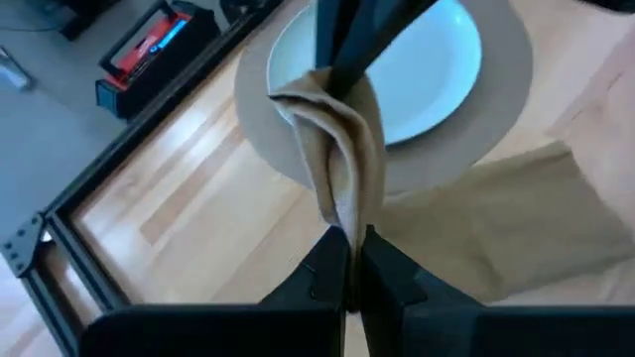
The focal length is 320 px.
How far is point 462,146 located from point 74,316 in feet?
1.526

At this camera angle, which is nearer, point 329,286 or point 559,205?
point 329,286

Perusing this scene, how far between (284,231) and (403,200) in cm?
12.9

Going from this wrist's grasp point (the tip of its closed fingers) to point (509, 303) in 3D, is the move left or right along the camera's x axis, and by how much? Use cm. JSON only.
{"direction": "right", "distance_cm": 15.7}

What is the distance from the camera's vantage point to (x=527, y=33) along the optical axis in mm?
378

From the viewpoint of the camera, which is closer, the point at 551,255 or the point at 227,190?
the point at 551,255

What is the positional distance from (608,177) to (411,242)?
0.197 meters

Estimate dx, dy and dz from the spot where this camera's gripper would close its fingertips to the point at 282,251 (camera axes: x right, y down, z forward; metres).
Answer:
(-0.050, 0.052, 0.229)

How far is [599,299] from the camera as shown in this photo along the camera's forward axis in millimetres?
271

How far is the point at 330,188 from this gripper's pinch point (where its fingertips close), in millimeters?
19

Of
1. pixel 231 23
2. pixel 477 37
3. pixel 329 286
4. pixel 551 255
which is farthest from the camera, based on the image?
pixel 231 23

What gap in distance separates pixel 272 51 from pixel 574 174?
1.234 ft

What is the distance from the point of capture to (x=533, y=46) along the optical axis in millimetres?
370

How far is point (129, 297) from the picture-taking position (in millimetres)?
355

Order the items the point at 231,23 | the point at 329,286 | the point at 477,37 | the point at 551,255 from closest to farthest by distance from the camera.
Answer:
the point at 329,286 < the point at 551,255 < the point at 477,37 < the point at 231,23

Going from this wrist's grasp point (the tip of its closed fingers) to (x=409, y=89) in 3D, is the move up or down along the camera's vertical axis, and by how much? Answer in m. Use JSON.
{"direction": "up", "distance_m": 0.128}

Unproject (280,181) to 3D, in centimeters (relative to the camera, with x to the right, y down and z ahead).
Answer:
(-4.6, -0.2, 36.8)

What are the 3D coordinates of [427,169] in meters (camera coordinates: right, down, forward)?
(0.113, -0.015, 0.339)

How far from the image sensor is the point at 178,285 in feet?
1.143

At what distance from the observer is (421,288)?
64mm

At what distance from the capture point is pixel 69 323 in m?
0.346

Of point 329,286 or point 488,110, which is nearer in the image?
point 329,286

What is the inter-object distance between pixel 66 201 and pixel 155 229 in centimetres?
13.6

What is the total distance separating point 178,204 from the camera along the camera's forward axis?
38.4cm

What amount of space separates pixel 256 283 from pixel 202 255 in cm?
7.2

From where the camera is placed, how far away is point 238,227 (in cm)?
35.8

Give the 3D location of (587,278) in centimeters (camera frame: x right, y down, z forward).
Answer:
(23.4, 8.3, 27.8)
